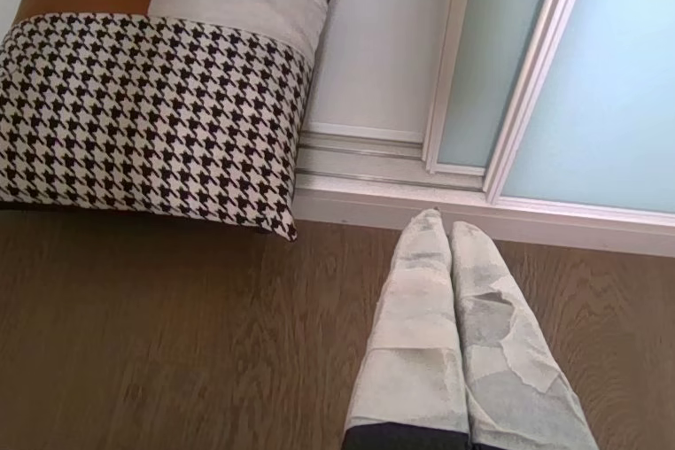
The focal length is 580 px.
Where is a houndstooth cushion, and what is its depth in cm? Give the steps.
Position in the image: (131, 112)
Opposite edges: (105, 208), (125, 15)
Size in pixels = sqrt((125 - 105)^2 + (208 - 15)^2) = 194 px
Real size ≈ 22.6 cm
Depth = focal length * real size / size in pixels = 580 * 22.6 / 194 = 67.6 cm
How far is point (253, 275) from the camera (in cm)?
75.0
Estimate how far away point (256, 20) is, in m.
0.672
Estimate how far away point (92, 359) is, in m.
0.690
